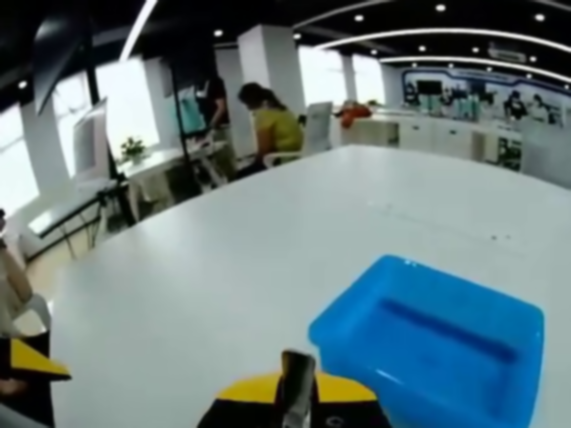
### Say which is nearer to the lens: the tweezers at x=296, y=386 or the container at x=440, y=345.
tweezers

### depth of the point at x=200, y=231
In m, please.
0.479

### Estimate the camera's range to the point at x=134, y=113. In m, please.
3.426

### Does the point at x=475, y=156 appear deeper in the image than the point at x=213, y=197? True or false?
true

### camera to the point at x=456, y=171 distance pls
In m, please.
0.640

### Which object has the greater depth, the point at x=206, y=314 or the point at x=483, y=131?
point at x=483, y=131

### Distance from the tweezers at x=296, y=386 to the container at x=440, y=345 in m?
0.169

